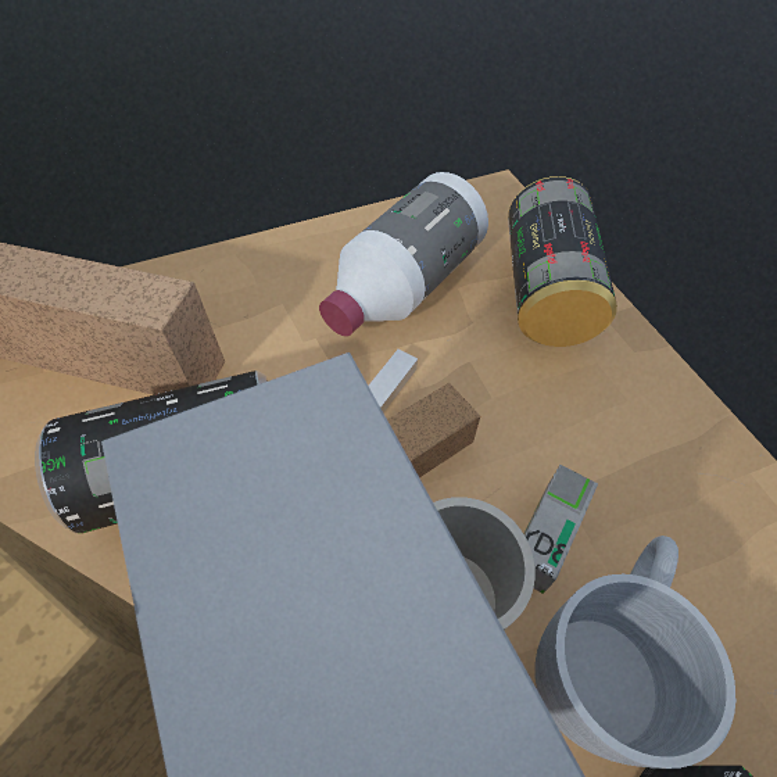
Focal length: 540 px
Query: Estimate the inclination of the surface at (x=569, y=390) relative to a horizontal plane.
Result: roughly 0 deg
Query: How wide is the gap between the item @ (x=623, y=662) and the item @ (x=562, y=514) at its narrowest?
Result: roughly 0.012 m
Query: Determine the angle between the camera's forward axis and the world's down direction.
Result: roughly 35 deg
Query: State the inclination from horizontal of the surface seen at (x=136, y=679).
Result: roughly 90 deg
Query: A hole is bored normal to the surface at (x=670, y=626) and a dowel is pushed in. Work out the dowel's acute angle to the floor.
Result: roughly 2 deg
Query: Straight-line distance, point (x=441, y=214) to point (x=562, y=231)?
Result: roughly 0.086 m
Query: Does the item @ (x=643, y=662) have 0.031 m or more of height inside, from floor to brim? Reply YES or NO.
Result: YES
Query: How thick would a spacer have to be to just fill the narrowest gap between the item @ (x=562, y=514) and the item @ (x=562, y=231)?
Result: roughly 0.110 m
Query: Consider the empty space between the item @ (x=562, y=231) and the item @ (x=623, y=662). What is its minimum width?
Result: roughly 0.154 m
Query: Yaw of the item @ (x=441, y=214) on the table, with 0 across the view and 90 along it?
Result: roughly 53 deg
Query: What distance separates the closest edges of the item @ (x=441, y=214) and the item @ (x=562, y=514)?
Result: roughly 0.148 m
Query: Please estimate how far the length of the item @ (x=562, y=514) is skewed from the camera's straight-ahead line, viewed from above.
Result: roughly 31 deg
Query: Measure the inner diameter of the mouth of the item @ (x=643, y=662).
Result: roughly 0.065 m
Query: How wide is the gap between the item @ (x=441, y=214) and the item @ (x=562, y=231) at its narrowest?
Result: roughly 0.018 m
